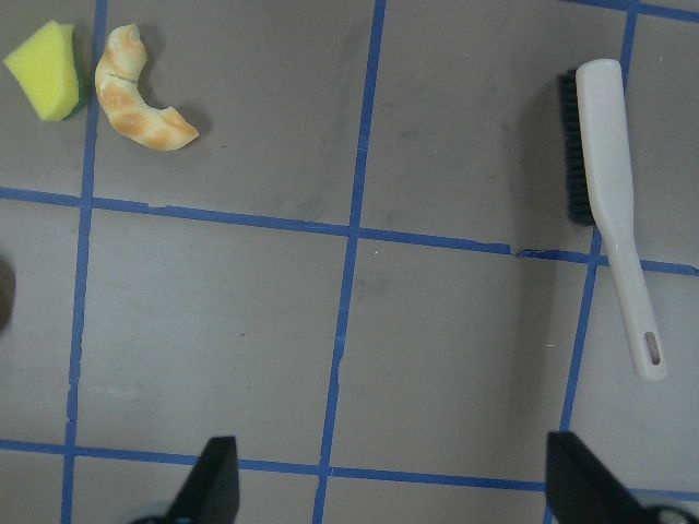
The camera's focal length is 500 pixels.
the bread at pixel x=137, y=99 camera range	44 centimetres
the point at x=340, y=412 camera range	50 centimetres
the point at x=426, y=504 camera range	52 centimetres
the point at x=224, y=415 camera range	49 centimetres
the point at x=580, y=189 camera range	49 centimetres
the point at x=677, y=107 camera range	49 centimetres
